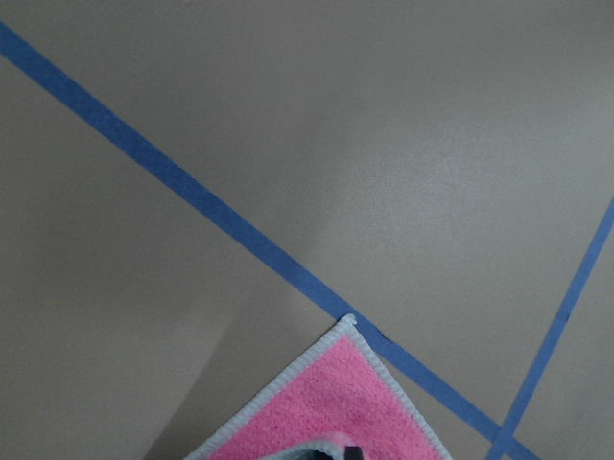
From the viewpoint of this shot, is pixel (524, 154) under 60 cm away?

yes

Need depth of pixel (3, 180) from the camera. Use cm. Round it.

17 cm

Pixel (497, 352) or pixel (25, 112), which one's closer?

pixel (25, 112)

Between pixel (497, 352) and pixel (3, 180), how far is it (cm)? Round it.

25 cm

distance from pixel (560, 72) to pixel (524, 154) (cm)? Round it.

6 cm

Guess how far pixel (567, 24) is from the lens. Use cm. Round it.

28 cm

